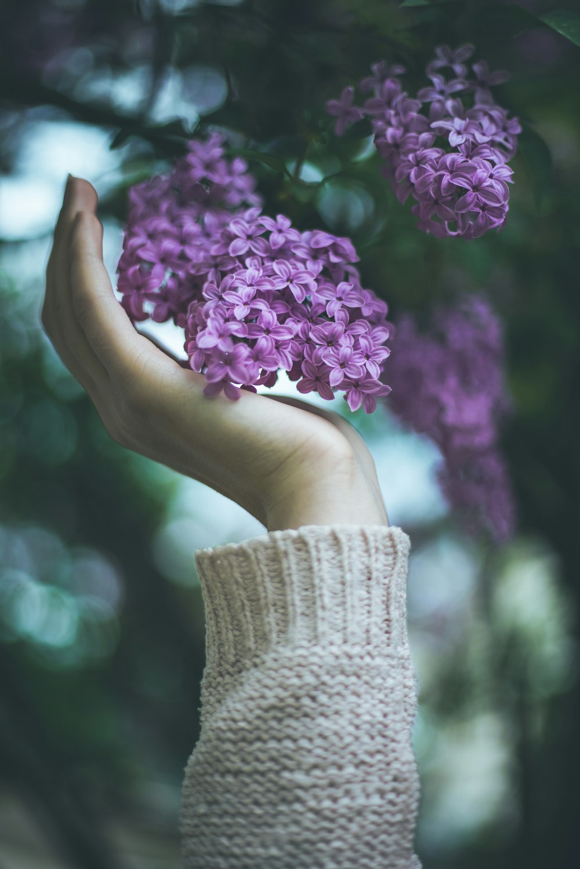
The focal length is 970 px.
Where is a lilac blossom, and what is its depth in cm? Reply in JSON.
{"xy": [250, 284], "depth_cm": 46.5}
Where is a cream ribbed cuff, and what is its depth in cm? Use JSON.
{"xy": [304, 598], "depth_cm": 42.3}
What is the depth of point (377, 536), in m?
0.431
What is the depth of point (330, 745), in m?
0.400
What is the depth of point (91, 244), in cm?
52.2
